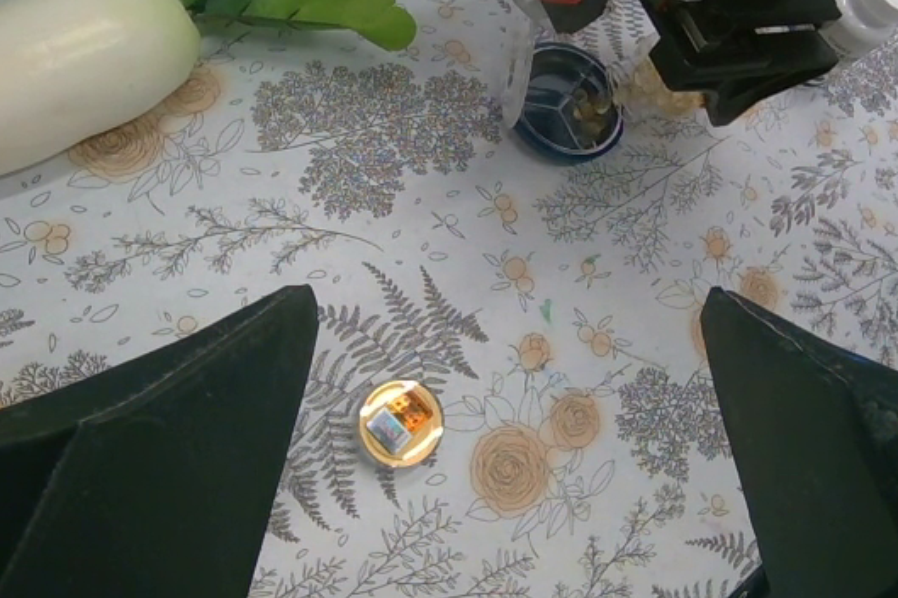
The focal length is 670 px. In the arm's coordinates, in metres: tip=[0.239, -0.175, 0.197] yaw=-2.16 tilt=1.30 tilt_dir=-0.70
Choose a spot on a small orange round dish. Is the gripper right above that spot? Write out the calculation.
Small orange round dish: pixel (399, 413)
Where the gripper would land: (374, 402)
Error right in the picture ~ 0.011 m
Error up in the picture ~ -0.004 m
Picture right, in the arm's axes = (cos(yaw), sin(yaw)) = (cos(-2.16), sin(-2.16)) = (-0.556, -0.831)
Picture up, in the arm's axes = (-sin(yaw), cos(yaw)) = (0.831, -0.556)
Move = error right * picture right + error up * picture up = 0.011 * (-0.556, -0.831) + (-0.004) * (0.831, -0.556) = (-0.009, -0.007) m
Target = tip + move = (0.239, -0.175) + (-0.009, -0.007) = (0.230, -0.182) m
Length of the move = sqrt((-0.009)**2 + (-0.007)**2) = 0.011 m
Lined up (within 0.02 m)? 0.011 < 0.02, so yes
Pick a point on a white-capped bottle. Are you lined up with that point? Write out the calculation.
White-capped bottle: pixel (878, 0)
Where the gripper would land: (374, 402)
Error right in the picture ~ 0.268 m
Error up in the picture ~ 0.240 m
Picture right, in the arm's axes = (cos(yaw), sin(yaw)) = (cos(-2.16), sin(-2.16)) = (-0.556, -0.831)
Picture up, in the arm's axes = (-sin(yaw), cos(yaw)) = (0.831, -0.556)
Move = error right * picture right + error up * picture up = 0.268 * (-0.556, -0.831) + 0.240 * (0.831, -0.556) = (0.050, -0.356) m
Target = tip + move = (0.239, -0.175) + (0.050, -0.356) = (0.289, -0.531) m
Length of the move = sqrt(0.050**2 + (-0.356)**2) = 0.359 m
Lined up (within 0.02 m)? 0.359 >= 0.02, so no
